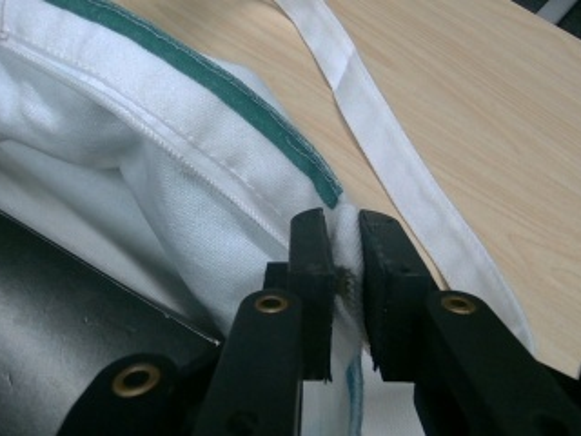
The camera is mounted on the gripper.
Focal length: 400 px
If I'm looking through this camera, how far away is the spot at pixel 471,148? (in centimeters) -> 22.2
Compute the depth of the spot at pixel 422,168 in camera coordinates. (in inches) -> 8.3
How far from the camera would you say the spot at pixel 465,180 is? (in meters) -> 0.213
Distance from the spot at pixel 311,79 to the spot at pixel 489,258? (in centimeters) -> 14.2
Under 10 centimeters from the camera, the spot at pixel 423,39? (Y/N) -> N
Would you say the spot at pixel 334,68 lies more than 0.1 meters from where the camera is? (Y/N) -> Y
